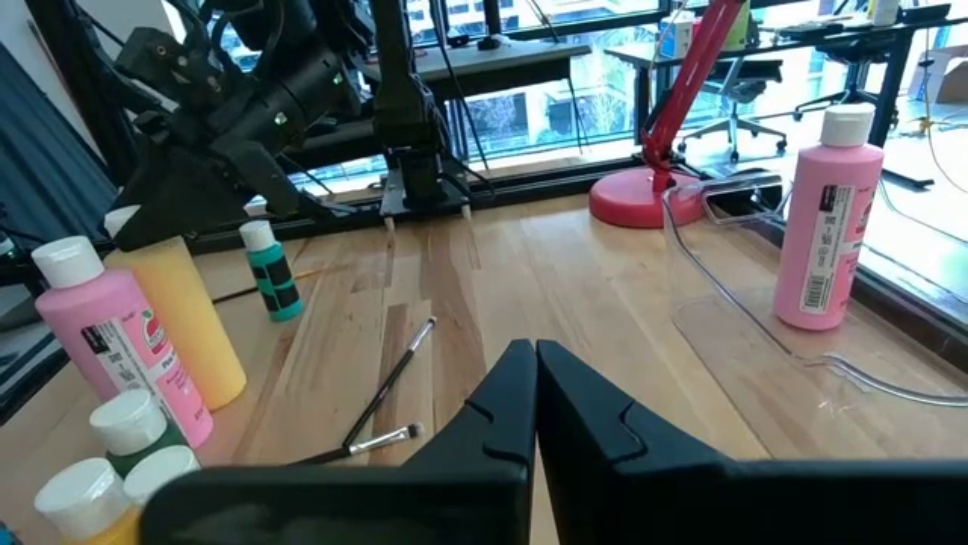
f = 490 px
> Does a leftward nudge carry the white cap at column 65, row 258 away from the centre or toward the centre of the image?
Away from the centre.
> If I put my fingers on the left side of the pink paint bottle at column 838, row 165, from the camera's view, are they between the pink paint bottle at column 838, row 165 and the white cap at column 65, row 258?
Yes.
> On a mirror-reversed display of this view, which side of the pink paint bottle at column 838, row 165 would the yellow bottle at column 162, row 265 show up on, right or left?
Right.
